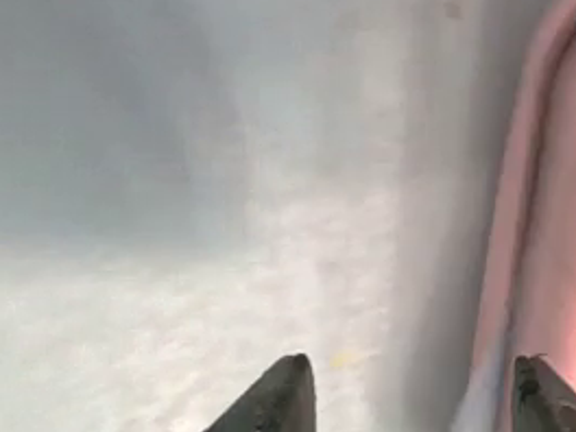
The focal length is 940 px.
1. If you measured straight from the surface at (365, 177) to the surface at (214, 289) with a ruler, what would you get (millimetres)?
32
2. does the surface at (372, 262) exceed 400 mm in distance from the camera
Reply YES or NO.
NO.
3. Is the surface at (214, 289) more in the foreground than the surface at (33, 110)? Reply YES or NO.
NO.
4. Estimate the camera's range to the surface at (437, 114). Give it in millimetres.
159
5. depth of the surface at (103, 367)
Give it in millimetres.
166
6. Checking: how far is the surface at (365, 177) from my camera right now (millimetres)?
161
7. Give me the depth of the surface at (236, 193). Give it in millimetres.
156
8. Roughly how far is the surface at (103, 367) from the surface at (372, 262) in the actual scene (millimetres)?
51
